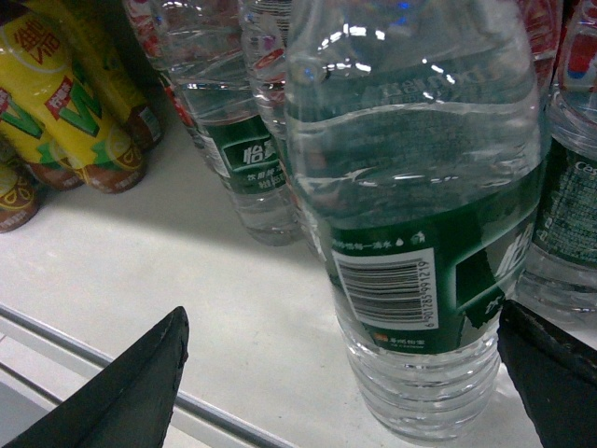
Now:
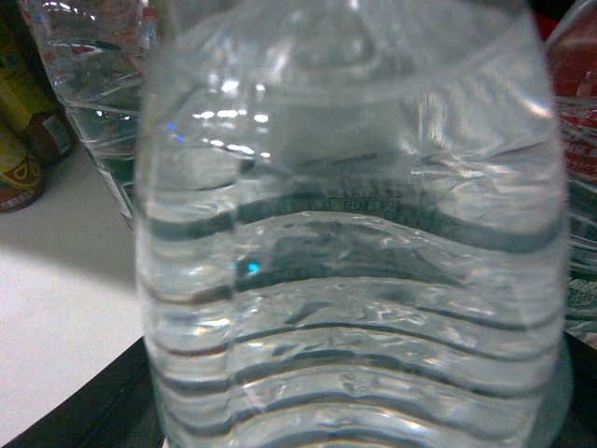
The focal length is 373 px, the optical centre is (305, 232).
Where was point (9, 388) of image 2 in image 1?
[146, 322]
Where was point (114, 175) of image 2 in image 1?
[216, 140]
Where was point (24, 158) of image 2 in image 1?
[130, 144]
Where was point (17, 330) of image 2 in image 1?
[143, 281]
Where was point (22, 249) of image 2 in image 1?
[136, 220]
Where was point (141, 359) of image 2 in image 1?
on the gripper
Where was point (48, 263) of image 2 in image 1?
[158, 229]
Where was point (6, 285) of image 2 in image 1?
[129, 247]
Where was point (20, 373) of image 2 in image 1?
[151, 311]
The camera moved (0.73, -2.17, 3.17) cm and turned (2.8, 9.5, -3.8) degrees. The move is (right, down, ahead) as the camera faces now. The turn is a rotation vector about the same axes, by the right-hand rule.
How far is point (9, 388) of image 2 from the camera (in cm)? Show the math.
Match in image 1: (146, 322)
Lens distortion: small
Without the rotation = (146, 322) rotated by (-2.8, -9.5, 3.8) degrees = (57, 337)
Disparity in y = 337 - 388 = -51 px
Pixels from centre = 337 - 232 = 105 px
Depth = (focal length * move down - pixels from centre * move ahead) / disparity = (373 * (-2.17) - 105 * 3.17) / (-51) = (-809.41 - 332.85) / (-51) = -1142.26 / (-51) = 22.4 cm
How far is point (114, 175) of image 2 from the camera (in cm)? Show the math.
Match in image 1: (216, 140)
Lens distortion: small
Without the rotation = (216, 140) rotated by (-2.8, -9.5, 3.8) degrees = (155, 147)
Disparity in x = 155 - 114 = 41 px
Pixels from centre = 155 - 305 = -150 px
Depth = (focal length * move right - pixels from centre * move ahead) / disparity = (373 * 0.73 - (-150) * 3.17) / 41 = (272.29 - (-475.5)) / 41 = 747.79 / 41 = 18.2 cm
